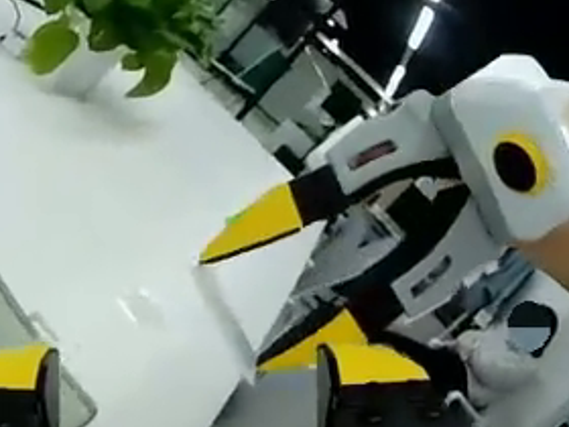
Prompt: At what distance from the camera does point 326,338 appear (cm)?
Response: Around 18.3 cm.

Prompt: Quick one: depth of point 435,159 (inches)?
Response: Looks like 7.7 in.

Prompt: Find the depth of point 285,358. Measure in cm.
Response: Maybe 18.2 cm.

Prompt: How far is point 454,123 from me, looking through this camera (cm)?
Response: 18.0 cm or so.

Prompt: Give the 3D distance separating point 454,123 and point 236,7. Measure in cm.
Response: It's about 558.9 cm.

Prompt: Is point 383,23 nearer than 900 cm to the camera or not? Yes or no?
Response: Yes

